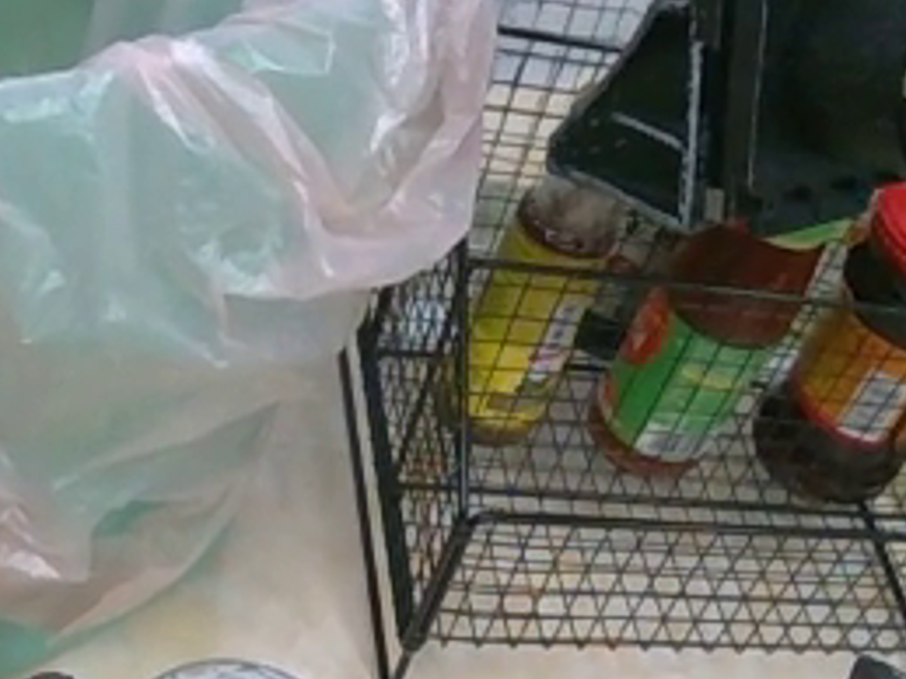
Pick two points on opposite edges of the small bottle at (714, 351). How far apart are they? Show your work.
Physical span ≈ 5.4 cm
Edges: (640, 307), (760, 379)
Apparent span = √((760 - 640)² + (379 - 307)²) = 140 px
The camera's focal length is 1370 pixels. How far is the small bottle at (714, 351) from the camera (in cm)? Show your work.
Distance from the camera = focal length · physical span / apparent span = 1370 · 5.4 / 140 = 52.8 cm
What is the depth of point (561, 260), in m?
0.483
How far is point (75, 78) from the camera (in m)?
0.274
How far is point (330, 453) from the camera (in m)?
0.582
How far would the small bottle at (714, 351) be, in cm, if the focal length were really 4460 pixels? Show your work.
Distance from the camera = focal length · physical span / apparent span = 4460 · 5.4 / 140 = 172.0 cm
